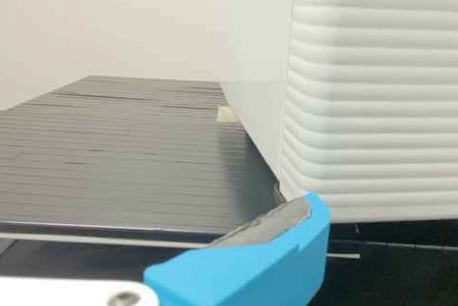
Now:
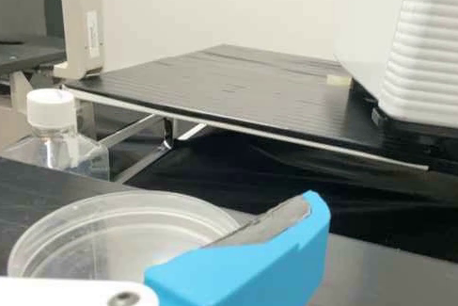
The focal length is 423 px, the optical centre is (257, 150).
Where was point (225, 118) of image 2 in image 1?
[60, 227]
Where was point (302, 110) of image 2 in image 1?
[182, 181]
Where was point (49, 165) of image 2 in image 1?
out of view
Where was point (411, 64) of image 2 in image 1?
[323, 144]
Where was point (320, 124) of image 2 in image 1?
[207, 206]
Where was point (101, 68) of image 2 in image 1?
out of view
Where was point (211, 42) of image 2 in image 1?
[75, 74]
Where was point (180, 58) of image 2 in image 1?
[18, 111]
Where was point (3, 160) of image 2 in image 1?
out of view
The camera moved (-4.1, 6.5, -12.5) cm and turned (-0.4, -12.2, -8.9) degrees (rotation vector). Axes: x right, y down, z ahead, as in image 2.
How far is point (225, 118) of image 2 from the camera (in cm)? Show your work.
Match in image 1: (60, 227)
Lens distortion: small
Without the rotation = (60, 227) rotated by (0.4, 12.2, 8.9) degrees = (153, 196)
Disparity in y = 196 − 118 = 78 px
Pixels from centre = 196 − 150 = 46 px
Depth = (focal length × move down − pixels from centre × move ahead) / disparity = (423 × 6.5 − 46 × (-12.5)) / 78 = (2749.5 − (-575)) / 78 = 3324.5 / 78 = 42.6 cm
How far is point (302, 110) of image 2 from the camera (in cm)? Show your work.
Match in image 1: (182, 181)
Lens distortion: small
Without the rotation = (182, 181) rotated by (0.4, 12.2, 8.9) degrees = (269, 173)
Disparity in y = 173 − 110 = 63 px
Pixels from centre = 173 − 150 = 23 px
Depth = (focal length × move down − pixels from centre × move ahead) / disparity = (423 × 6.5 − 23 × (-12.5)) / 63 = (2749.5 − (-287.5)) / 63 = 3037 / 63 = 48.2 cm
